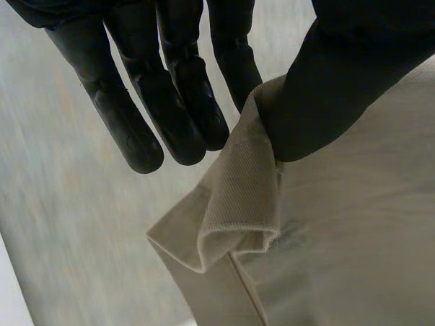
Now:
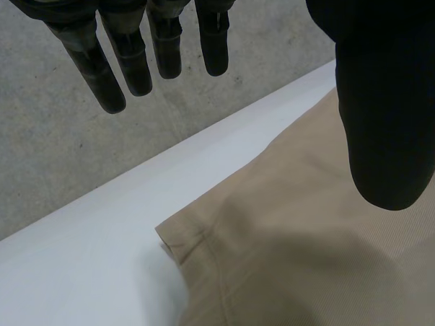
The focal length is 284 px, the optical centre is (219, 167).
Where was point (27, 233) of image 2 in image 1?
out of view
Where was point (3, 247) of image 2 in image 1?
out of view
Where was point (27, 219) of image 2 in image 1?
out of view
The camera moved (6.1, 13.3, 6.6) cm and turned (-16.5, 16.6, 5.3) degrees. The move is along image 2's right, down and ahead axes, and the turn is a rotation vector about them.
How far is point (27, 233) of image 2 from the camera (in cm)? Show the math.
In image 1: out of view, so can't triangulate
Estimated depth ≈ 54.0 cm
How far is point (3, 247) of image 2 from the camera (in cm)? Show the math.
In image 1: out of view, so can't triangulate
Estimated depth ≈ 52.6 cm
